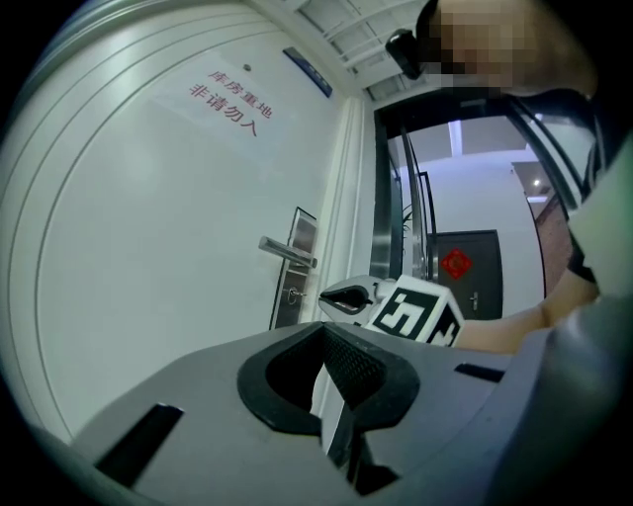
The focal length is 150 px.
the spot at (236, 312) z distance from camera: 236 millimetres.
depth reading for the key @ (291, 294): 319 millimetres.
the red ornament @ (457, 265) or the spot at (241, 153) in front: The spot at (241, 153).
